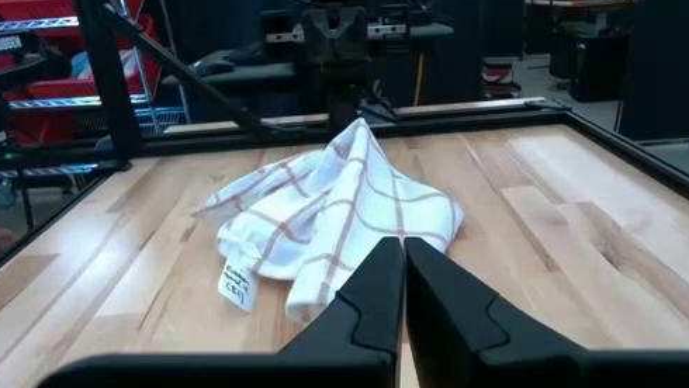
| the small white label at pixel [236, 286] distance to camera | 15.5 in |
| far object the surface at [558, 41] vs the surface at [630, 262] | the surface at [558, 41] |
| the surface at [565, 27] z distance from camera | 147.4 in |
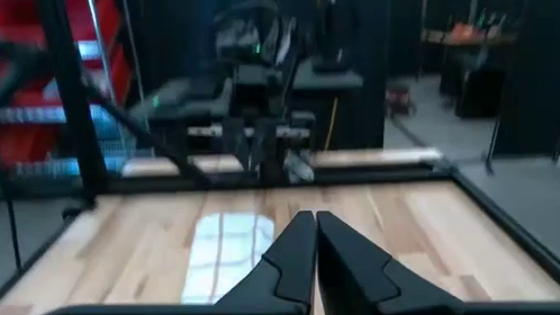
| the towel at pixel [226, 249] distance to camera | 23.2 in |
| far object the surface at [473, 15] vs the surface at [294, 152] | the surface at [473, 15] |
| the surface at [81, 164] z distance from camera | 28.3 in |
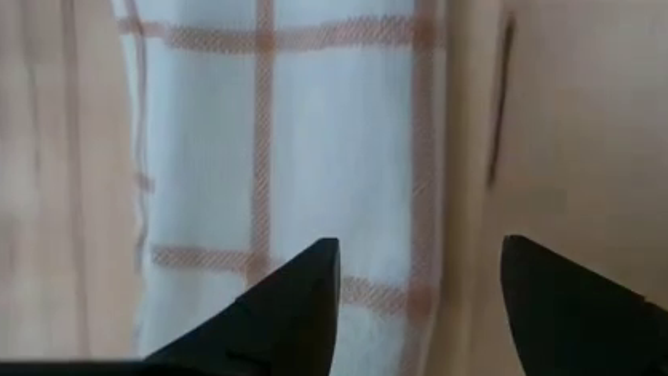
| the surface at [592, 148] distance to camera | 3.9 in |
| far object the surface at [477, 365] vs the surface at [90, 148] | the surface at [90, 148] |
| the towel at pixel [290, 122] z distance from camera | 6.1 in |
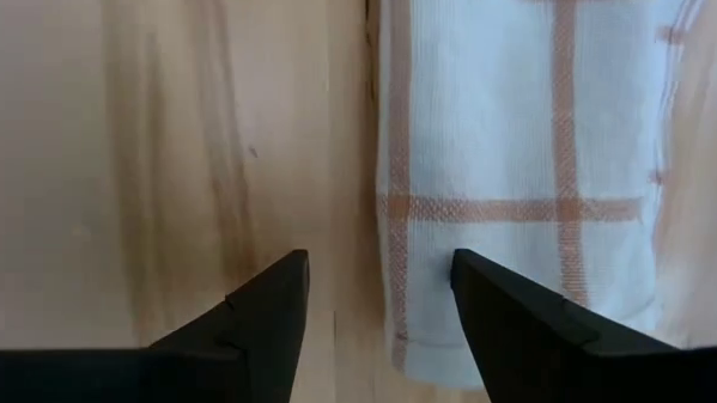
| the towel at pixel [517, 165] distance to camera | 4.7 in |
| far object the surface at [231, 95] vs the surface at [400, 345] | the surface at [400, 345] |
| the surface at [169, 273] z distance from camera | 3.8 in |
